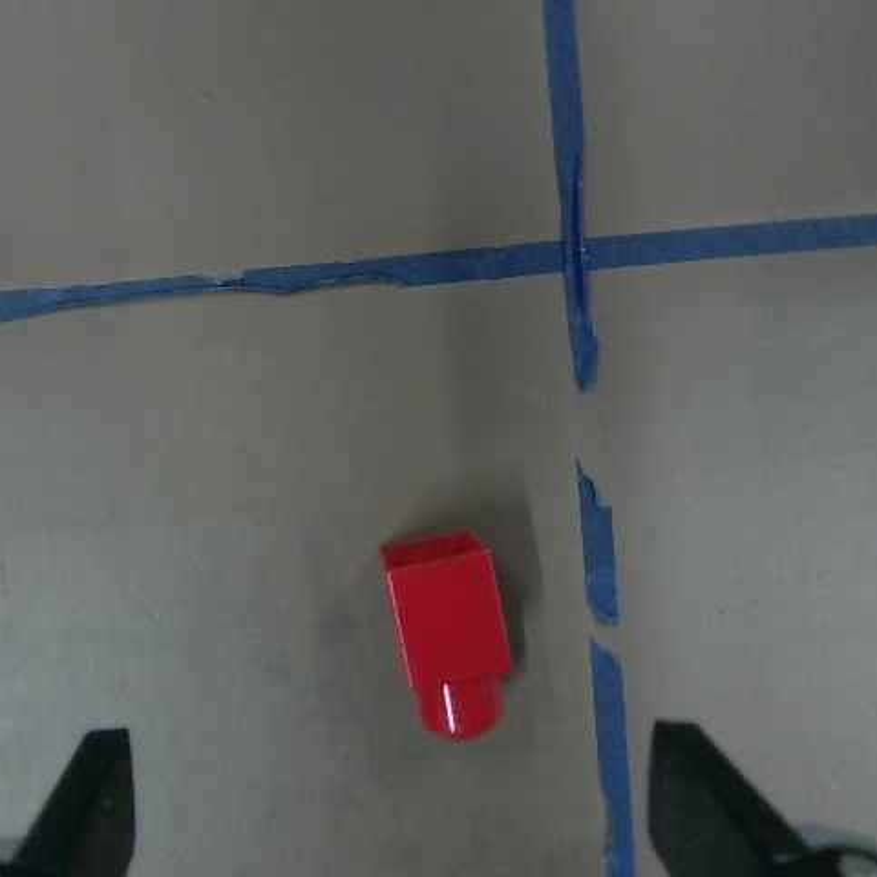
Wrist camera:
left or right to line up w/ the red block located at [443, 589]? The red block located at [443, 589]? right.
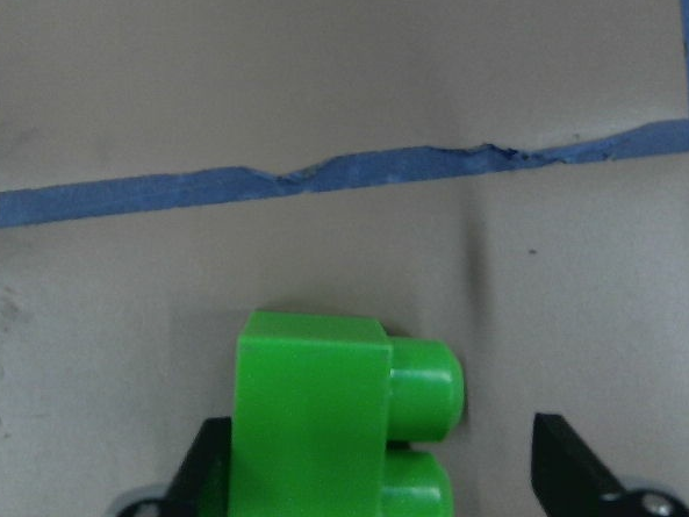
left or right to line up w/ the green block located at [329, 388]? The green block located at [329, 388]? left.
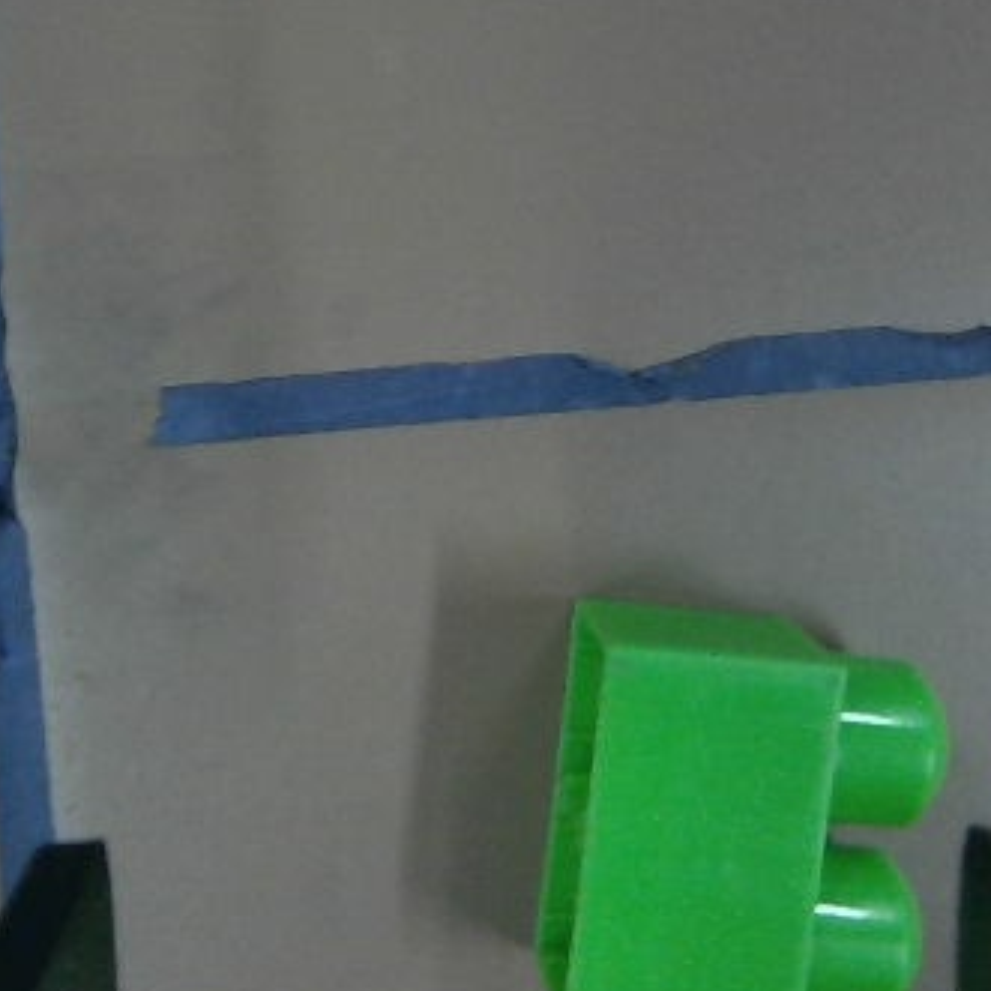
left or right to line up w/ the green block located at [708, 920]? The green block located at [708, 920]? right.
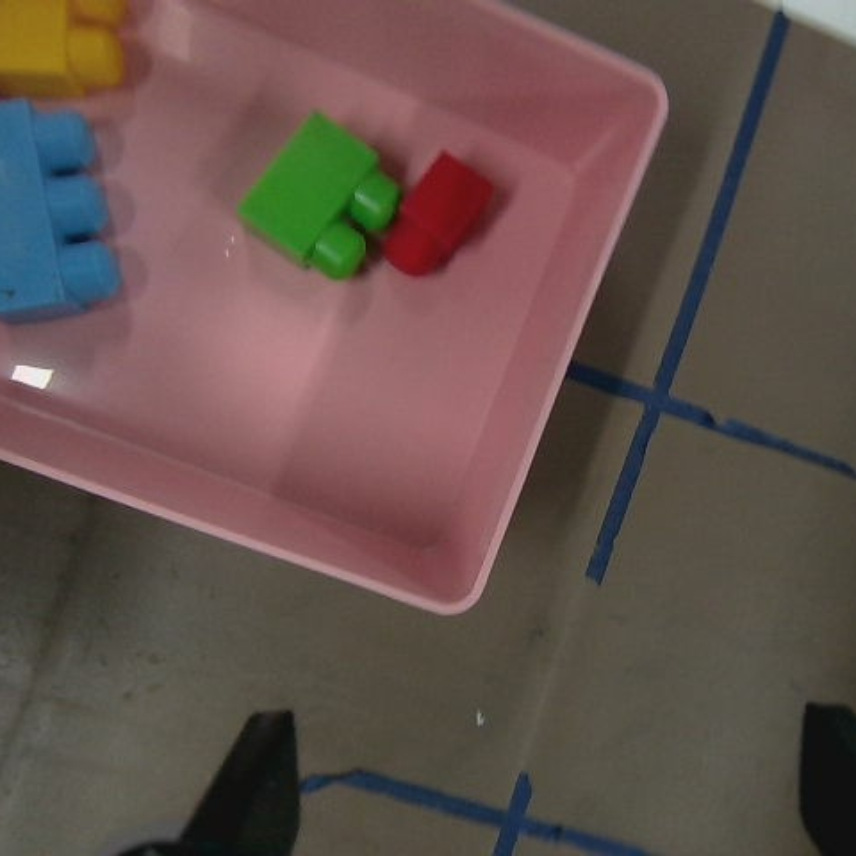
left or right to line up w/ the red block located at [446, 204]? The red block located at [446, 204]? left.
